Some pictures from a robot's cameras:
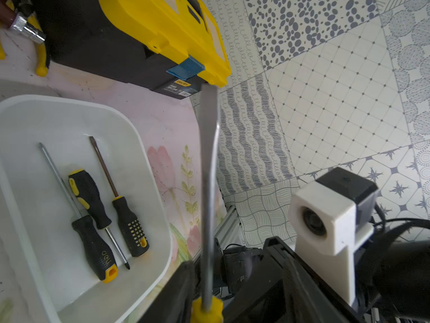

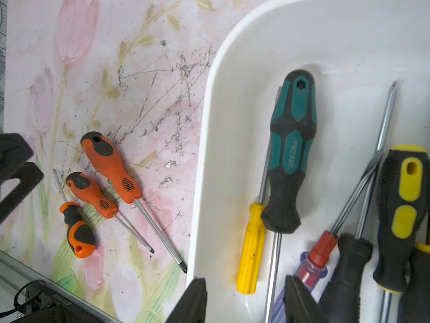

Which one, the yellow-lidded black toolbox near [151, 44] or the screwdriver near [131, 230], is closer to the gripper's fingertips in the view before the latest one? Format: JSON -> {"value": "screwdriver"}
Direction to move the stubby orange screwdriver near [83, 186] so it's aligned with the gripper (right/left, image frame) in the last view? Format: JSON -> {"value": "right"}
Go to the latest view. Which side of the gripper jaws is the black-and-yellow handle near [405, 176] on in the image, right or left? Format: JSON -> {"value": "right"}
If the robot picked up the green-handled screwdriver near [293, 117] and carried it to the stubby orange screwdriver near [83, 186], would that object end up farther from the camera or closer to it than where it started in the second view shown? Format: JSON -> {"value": "farther"}
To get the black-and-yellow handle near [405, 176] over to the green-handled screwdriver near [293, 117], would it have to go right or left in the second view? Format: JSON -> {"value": "left"}
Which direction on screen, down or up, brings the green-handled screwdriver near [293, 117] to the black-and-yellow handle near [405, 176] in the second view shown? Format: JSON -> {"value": "down"}
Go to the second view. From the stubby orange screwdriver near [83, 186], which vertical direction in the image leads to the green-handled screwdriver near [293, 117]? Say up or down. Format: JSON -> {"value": "up"}
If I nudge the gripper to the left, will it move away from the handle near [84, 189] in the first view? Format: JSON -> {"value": false}
